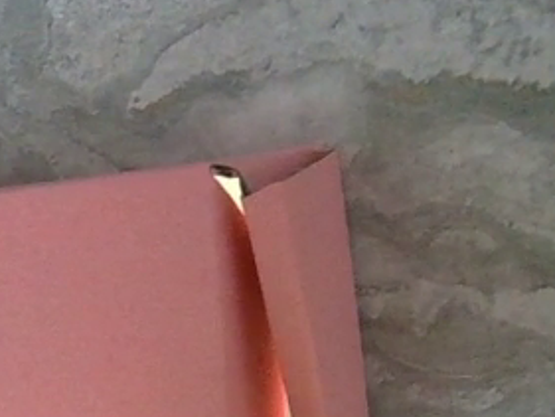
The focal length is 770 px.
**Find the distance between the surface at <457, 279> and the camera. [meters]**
~0.109 m

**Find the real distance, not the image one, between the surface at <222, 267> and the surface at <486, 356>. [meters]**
~0.041 m

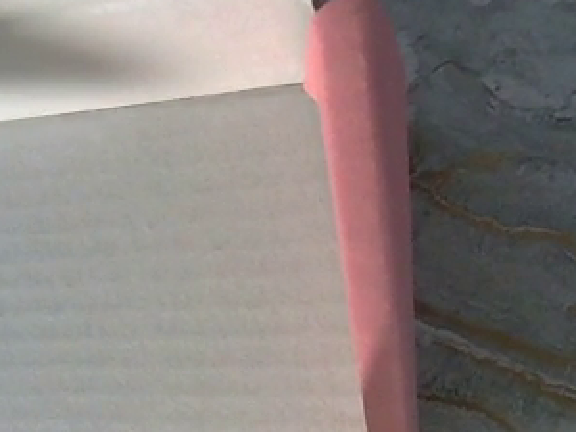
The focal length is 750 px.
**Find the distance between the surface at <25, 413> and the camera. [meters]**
~0.138 m

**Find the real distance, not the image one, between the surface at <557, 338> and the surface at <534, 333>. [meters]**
~0.004 m

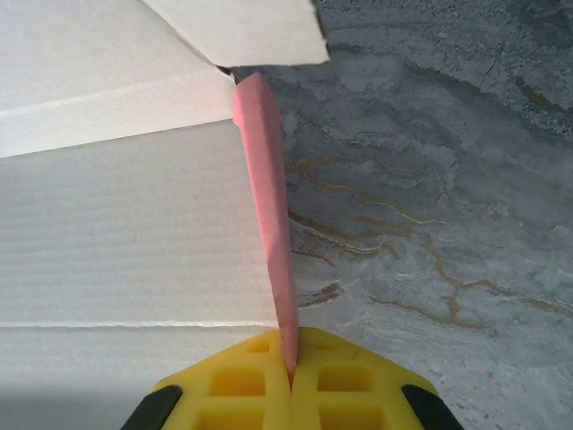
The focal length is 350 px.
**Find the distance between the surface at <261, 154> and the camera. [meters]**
~0.071 m

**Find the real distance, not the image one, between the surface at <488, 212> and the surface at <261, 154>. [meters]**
~0.102 m

